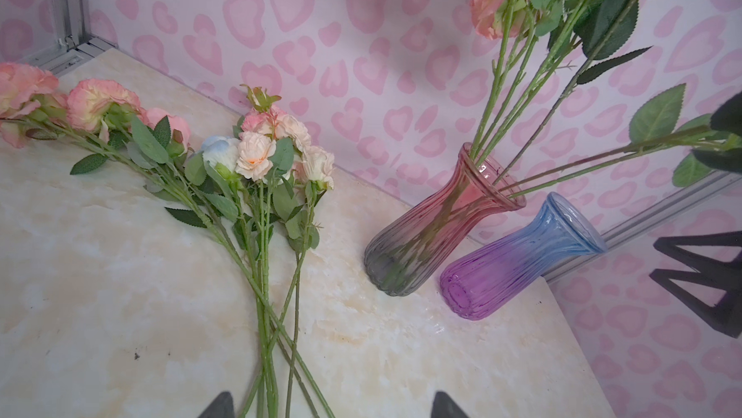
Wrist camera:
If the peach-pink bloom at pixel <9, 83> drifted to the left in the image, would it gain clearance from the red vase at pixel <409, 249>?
Yes.

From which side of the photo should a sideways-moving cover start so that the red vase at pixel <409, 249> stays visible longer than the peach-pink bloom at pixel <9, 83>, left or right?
Left.

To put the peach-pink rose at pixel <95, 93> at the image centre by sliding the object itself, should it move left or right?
Right.

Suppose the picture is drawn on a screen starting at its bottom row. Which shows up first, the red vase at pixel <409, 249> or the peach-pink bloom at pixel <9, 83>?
The red vase.

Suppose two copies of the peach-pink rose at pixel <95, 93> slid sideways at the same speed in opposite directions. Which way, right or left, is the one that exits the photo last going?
Right.

